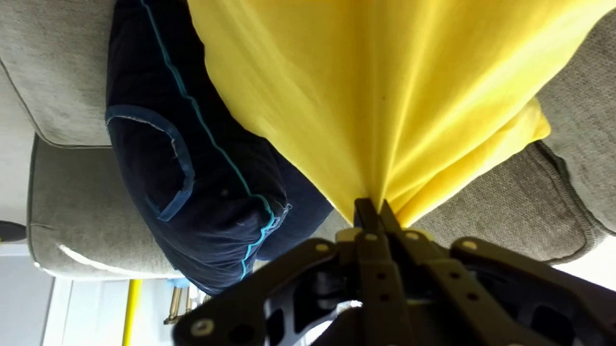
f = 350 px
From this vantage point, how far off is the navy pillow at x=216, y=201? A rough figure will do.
15 inches.
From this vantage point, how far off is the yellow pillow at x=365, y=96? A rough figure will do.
6 inches.
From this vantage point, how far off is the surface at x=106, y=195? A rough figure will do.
31 inches.
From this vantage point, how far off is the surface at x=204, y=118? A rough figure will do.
17 inches.
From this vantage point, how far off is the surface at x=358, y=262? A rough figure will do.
4 inches.
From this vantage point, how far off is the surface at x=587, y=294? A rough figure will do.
4 inches.
